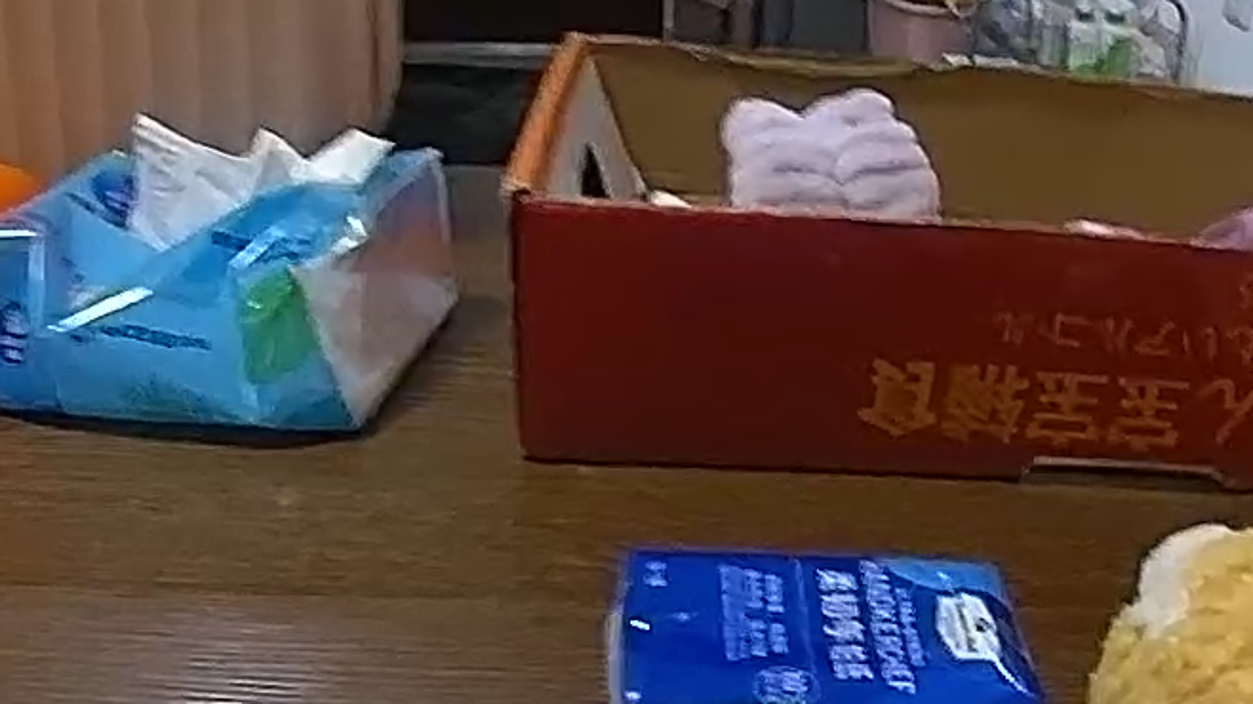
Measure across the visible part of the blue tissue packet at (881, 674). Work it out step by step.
Actual size ≈ 7.7 cm
Edge pixels: (608, 639), (1046, 696)
Size in the image = √((1046 - 608)² + (696 - 639)²) = 442 px
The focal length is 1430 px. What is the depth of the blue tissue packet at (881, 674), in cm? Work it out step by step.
Depth = focal length × actual size / size in the image = 1430 × 7.7 / 442 = 24.9 cm
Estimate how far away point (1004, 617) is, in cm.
25.6
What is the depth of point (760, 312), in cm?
33.7
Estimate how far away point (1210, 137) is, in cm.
52.5
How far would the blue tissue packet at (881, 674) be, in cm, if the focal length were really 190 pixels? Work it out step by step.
Depth = focal length × actual size / size in the image = 190 × 7.7 / 442 = 3.3 cm
